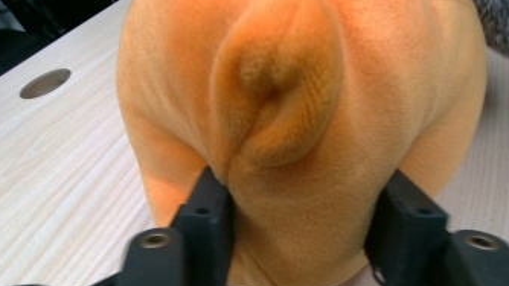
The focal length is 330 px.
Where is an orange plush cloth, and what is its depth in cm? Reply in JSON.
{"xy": [305, 88], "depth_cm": 6.2}
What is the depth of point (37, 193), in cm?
20.4
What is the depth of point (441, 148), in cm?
9.5
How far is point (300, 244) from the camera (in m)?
0.082
